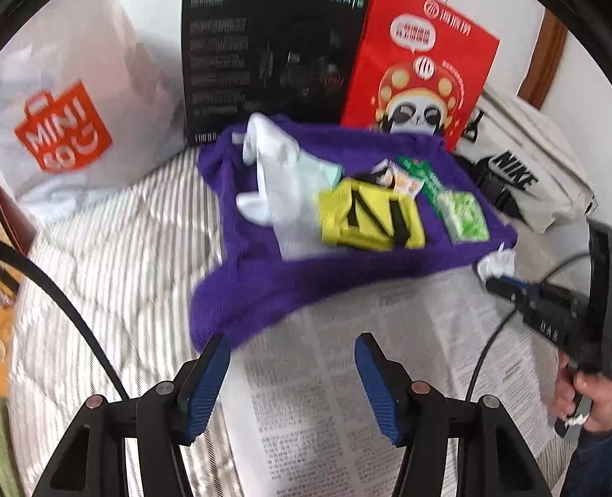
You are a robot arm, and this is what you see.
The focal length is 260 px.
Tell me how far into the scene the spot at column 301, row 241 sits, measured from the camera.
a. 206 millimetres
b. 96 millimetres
a
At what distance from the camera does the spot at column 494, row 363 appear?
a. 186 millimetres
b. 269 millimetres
a
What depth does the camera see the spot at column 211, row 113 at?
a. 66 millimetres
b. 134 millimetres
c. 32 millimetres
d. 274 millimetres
d
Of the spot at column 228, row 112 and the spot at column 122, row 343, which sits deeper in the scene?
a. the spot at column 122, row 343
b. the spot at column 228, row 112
b
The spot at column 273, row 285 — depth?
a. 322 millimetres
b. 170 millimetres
b
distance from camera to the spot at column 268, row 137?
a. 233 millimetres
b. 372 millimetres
a
